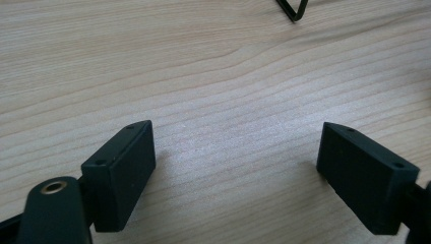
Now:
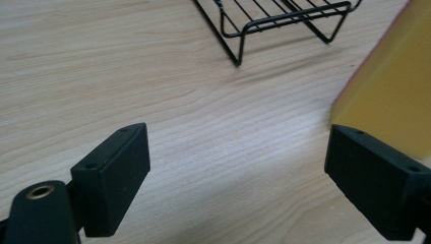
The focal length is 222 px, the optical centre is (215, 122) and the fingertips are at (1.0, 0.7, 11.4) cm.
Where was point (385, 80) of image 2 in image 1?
out of view
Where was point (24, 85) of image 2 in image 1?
[18, 35]
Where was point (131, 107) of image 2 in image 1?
[152, 67]
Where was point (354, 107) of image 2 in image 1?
out of view
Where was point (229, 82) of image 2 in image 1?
[284, 42]
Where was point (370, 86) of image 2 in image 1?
out of view
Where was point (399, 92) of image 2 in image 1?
out of view
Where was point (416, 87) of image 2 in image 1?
out of view
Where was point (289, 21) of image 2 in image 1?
out of view
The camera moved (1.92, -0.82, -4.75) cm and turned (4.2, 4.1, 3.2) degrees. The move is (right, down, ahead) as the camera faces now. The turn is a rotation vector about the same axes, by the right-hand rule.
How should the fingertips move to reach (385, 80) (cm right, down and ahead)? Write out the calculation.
In image 1: out of view, so can't triangulate
Depth ≈ 12.3 cm
Right of the camera = (x − centre x) × depth ÷ focal length = (385 − 215) × 12.3 ÷ 222 = 9.4 cm
Down from the camera = (y − centre y) × depth ÷ focal length = (80 − 122) × 12.3 ÷ 222 = -2.3 cm
Offset = (right, down, depth) − fingertips = (9.4, -2.3, 12.3) − (1.0, 0.7, 11.4) = (8.4, -3.0, 0.9) cm
Is that point where the fingertips would close? no
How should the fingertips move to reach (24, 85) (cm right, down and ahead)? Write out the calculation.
In image 1: (18, 35)
Lens distortion: small
Without the rotation = (18, 35) rotated by (-4.2, -4.1, -3.2) degrees = (-11, 60)
Disparity in x = -11 − 24 = -35 px
Pixels from centre = -11 − 215 = -226 px
Depth = (focal length × move right − pixels from centre × move ahead) ÷ disparity = (222 × 1.92 − (-226) × (-4.75)) ÷ (-35) = (426.24 − 1073.5) ÷ (-35) = -647.26 ÷ (-35) = 18.5 cm
Right of the camera ≈ -16.1 cm
Down from the camera ≈ -3.1 cm
Offset = (right, down, depth) − fingertips = (-16.1, -3.1, 18.5) − (1.0, 0.7, 11.4) = (-17.1, -3.8, 7.1) cm
Is that point where the fingertips would close? no
